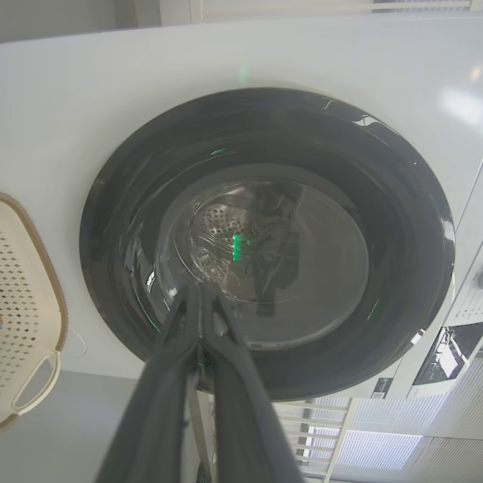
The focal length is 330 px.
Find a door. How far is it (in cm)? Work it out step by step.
Location: (114, 222)
Edge pixels: (92, 184), (445, 293)
Apparent size = sqrt((445 - 92)**2 + (293 - 184)**2) = 369 px
Actual size ~ 44.9 cm
Depth = focal length * actual size / apparent size = 330 * 44.9 / 369 = 40.2 cm
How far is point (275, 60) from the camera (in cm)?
32.4
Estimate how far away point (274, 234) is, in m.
0.491
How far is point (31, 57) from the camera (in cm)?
34.6
